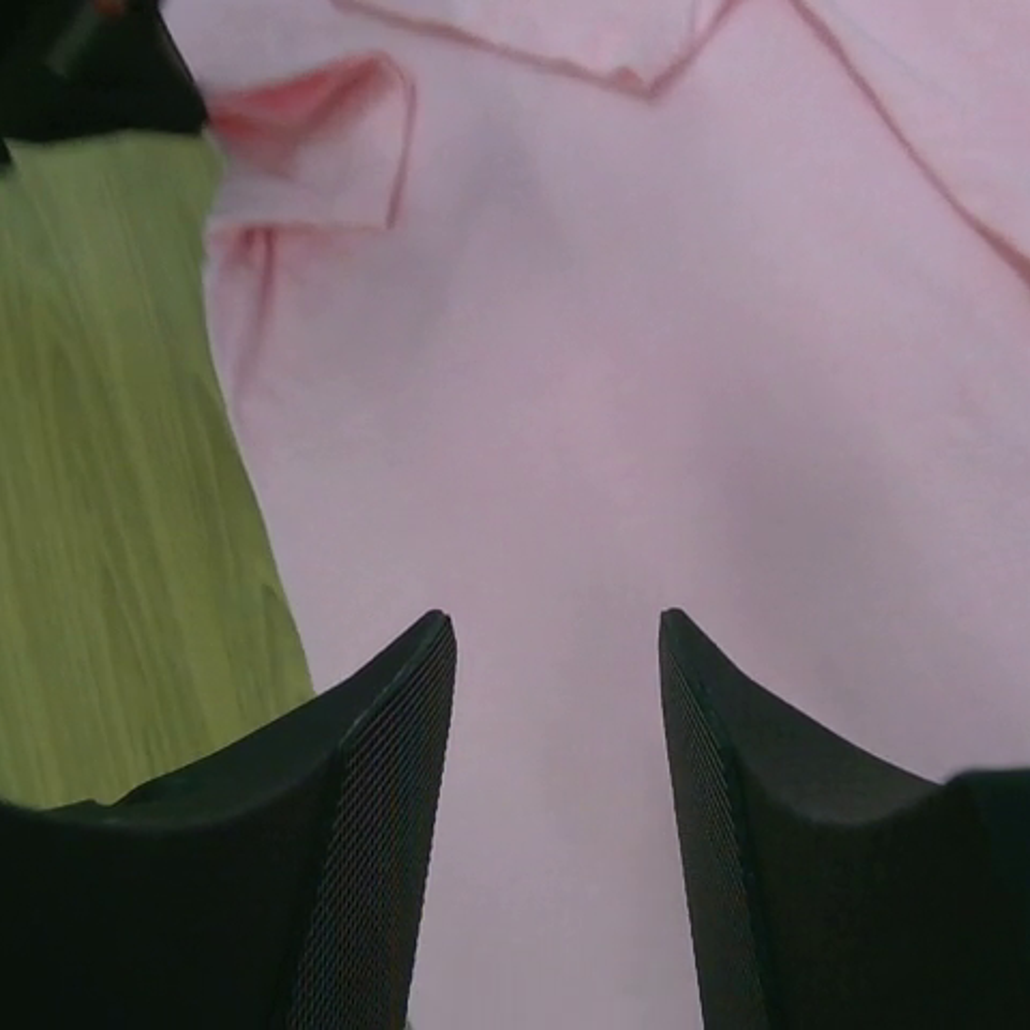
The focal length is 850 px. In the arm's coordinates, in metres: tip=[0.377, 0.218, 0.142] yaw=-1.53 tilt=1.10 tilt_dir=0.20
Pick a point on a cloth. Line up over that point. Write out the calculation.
Cloth: pixel (825, 327)
Where the gripper would land: (685, 659)
Gap right in the image ≈ 0.049 m
Gap up in the image ≈ 0.103 m
Image right, in the arm's axes = (cos(yaw), sin(yaw)) = (cos(-1.53), sin(-1.53)) = (0.041, -0.999)
Image up, in the arm's axes = (-sin(yaw), cos(yaw)) = (0.999, 0.041)
Move = gap right × image right + gap up × image up = 0.049 × (0.041, -0.999) + 0.103 × (0.999, 0.041) = (0.105, -0.045) m
Target = tip + move = (0.377, 0.218) + (0.105, -0.045) = (0.482, 0.173) m
Distance to move = √(0.105² + (-0.045)²) = 0.114 m
Lined up to begin with (within 0.02 m)? 0.114 ≥ 0.02, so no
